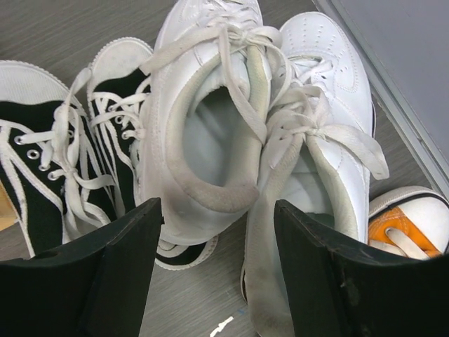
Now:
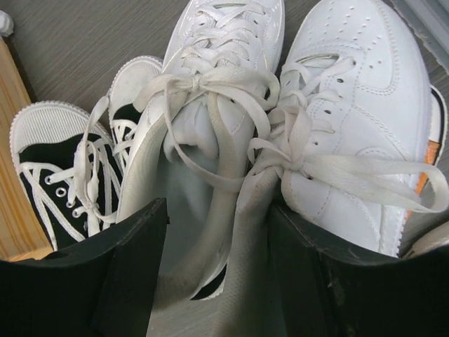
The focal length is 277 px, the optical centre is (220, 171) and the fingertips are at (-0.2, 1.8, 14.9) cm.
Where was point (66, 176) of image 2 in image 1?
[39, 139]
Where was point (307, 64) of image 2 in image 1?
[296, 62]
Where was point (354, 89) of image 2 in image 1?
[333, 85]
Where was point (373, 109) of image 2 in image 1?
[346, 101]
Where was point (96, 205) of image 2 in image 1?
[75, 170]
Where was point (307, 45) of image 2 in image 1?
[290, 48]
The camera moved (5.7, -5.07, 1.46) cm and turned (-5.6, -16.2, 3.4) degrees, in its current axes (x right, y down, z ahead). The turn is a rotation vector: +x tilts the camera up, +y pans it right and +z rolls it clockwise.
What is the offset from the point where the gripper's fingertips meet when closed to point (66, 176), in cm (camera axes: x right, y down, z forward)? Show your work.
Same point in image 1: (39, 139)
Lens distortion: small
With the camera's turn undone = (39, 139) rotated by (5.6, 16.2, -3.4) degrees = (132, 124)
Disparity in x = 132 - 66 = 66 px
Pixels from centre = 132 - 220 = -88 px
Depth = (focal length * move right - pixels from centre * move ahead) / disparity = (277 * 5.7 - (-88) * 1.46) / 66 = (1578.9 - (-128.48)) / 66 = 1707.38 / 66 = 25.9 cm
Right of the camera: about -14.6 cm
Down from the camera: about 0.5 cm
Offset = (right, down, depth) - fingertips = (-14.6, 0.5, 25.9) - (-0.2, 1.8, 14.9) = (-14.4, -1.3, 11.0) cm
If I closed now, would that point be between the fingertips? no
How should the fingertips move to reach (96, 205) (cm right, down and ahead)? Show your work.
Same point in image 1: (75, 170)
Lens distortion: small
With the camera's turn undone = (75, 170) rotated by (5.6, 16.2, -3.4) degrees = (163, 150)
Disparity in x = 163 - 96 = 67 px
Pixels from centre = 163 - 220 = -57 px
Depth = (focal length * move right - pixels from centre * move ahead) / disparity = (277 * 5.7 - (-57) * 1.46) / 67 = (1578.9 - (-83.22)) / 67 = 1662.12 / 67 = 24.8 cm
Right of the camera = (x - centre x) * depth / focal length = (96 - 220) * 24.8 / 277 = -11.1 cm
Down from the camera = (y - centre y) * depth / focal length = (205 - 171) * 24.8 / 277 = 3.0 cm
Offset = (right, down, depth) - fingertips = (-11.1, 3.0, 24.8) - (-0.2, 1.8, 14.9) = (-10.9, 1.2, 9.9) cm
If I closed now, would that point be between the fingertips? no
